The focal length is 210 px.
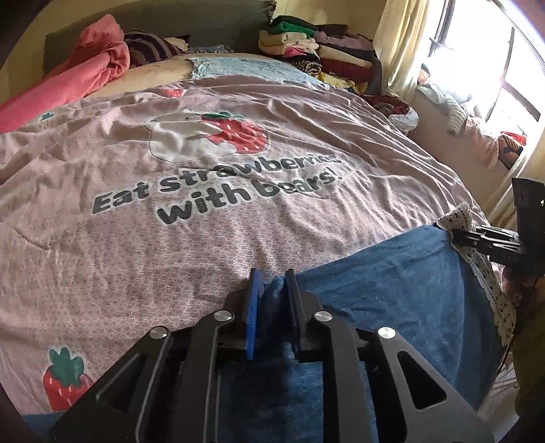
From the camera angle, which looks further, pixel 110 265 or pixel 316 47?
pixel 316 47

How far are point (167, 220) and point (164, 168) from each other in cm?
6.2

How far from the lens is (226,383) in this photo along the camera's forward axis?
71mm

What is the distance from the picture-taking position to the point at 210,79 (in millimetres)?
400

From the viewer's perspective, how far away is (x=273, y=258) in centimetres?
13.1

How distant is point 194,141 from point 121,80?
2.316ft

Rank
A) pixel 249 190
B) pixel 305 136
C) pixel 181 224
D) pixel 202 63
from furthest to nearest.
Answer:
pixel 202 63 → pixel 305 136 → pixel 249 190 → pixel 181 224

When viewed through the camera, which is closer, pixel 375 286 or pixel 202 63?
pixel 375 286

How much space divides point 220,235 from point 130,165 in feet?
0.40

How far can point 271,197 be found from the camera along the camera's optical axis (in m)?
0.17

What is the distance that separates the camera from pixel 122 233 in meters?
0.12

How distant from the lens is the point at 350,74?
4.180 ft

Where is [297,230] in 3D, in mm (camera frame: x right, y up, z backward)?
(20, -5, -151)

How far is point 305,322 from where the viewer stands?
0.07 m

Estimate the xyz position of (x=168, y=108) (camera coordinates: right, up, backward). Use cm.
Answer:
(-14.7, 16.6, -24.1)

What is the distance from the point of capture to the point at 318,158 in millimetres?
236

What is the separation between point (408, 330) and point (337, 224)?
0.10 meters

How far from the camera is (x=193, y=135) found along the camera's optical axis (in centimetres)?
20.7

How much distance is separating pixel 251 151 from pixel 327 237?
11.9cm

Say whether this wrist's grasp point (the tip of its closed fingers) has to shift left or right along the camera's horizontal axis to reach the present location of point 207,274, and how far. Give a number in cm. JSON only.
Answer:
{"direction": "left", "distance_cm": 3.7}

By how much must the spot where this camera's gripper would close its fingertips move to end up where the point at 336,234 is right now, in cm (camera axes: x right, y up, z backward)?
(5.2, 2.7, -2.7)

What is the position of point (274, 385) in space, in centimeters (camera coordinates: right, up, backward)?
(0.2, -7.2, -7.3)

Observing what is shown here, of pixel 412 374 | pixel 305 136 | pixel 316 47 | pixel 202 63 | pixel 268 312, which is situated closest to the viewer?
pixel 412 374

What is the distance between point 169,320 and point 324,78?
167.8 centimetres

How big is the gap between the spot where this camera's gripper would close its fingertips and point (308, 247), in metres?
0.04

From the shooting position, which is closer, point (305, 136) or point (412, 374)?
point (412, 374)

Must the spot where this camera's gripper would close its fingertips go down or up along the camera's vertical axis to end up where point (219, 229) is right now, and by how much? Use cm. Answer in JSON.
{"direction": "up", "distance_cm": 3.1}
